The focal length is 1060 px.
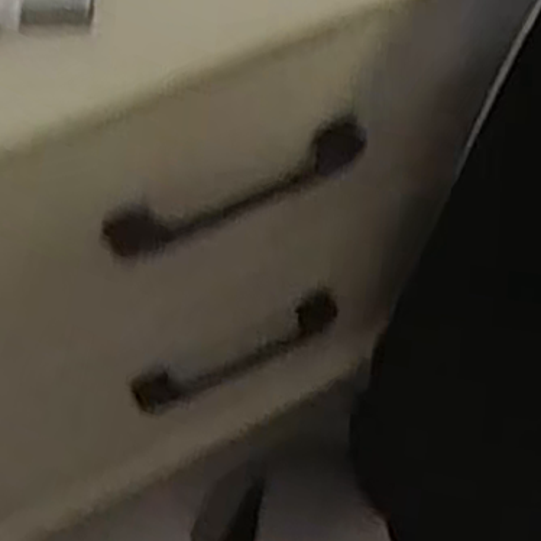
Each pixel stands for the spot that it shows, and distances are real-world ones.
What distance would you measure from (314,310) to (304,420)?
0.190 meters

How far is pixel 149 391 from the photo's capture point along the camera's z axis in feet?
1.891

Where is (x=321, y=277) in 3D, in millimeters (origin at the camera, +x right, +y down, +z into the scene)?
(30, 4, 603)

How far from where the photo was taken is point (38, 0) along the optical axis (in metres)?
0.370

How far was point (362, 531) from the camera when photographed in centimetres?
70.4

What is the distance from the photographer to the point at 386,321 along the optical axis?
62.8 centimetres

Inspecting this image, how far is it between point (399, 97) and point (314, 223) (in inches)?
3.99

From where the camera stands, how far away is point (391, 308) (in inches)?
24.43

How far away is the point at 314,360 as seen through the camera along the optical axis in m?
0.647

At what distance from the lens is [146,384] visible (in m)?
0.577

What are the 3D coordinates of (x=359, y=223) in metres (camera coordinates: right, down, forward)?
(0.048, -0.026, 0.572)

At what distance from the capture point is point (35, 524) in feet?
2.080

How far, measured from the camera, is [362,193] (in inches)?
21.80

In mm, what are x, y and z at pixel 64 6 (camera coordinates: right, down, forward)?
(-72, -93, 374)

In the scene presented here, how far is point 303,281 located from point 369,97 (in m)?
0.141
